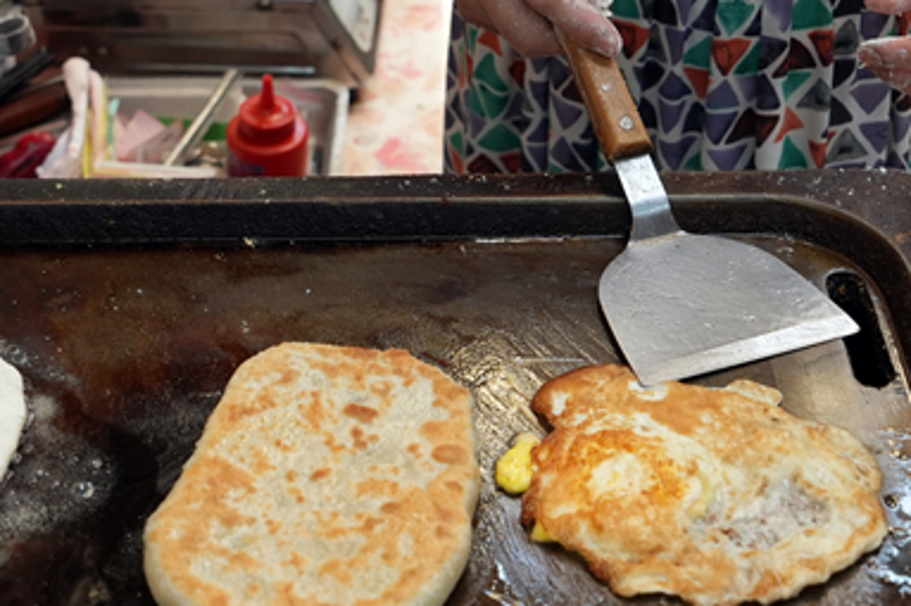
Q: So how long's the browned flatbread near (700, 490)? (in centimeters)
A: Roughly 14.4 cm at its longest.
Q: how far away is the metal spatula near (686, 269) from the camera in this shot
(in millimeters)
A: Its depth is about 915 mm.
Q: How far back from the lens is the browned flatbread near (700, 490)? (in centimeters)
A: Looks like 81.5 cm.
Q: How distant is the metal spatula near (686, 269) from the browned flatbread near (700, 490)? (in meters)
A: Estimated: 0.134 m.
